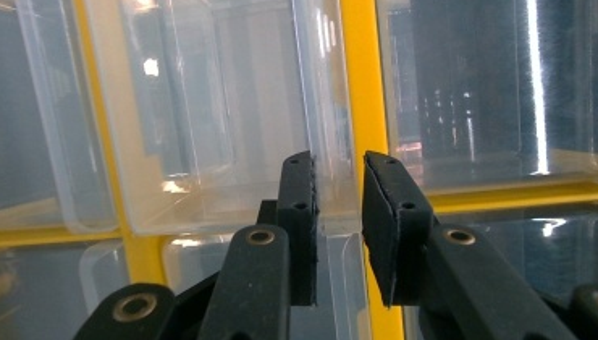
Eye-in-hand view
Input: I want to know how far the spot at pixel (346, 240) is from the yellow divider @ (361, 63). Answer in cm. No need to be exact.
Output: Approximately 5 cm.
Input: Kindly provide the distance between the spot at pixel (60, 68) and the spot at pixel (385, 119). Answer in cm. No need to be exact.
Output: Approximately 10 cm.
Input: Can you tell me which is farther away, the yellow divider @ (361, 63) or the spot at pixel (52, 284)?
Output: The spot at pixel (52, 284).
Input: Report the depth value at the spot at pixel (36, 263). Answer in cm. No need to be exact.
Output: Approximately 15 cm.
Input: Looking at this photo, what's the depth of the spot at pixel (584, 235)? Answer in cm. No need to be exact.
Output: Approximately 10 cm.
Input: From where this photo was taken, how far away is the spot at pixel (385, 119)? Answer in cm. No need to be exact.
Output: Approximately 11 cm.
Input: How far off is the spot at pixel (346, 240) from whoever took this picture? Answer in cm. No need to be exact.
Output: Approximately 10 cm.
